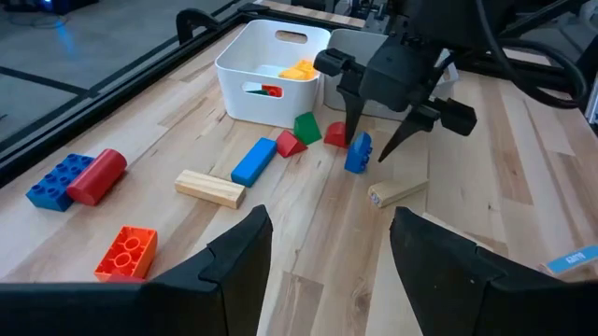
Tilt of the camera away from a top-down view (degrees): 46
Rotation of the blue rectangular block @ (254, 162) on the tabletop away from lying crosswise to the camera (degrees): 66
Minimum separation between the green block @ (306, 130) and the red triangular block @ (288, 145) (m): 0.013
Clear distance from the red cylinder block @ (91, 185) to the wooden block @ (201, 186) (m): 0.063
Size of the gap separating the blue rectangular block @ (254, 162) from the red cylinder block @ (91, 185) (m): 0.121
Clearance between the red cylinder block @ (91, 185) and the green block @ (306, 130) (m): 0.210
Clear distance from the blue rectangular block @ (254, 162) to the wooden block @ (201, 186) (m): 0.013
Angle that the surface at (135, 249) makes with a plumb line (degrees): 82
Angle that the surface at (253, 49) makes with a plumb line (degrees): 3
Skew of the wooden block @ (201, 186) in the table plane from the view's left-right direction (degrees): 17
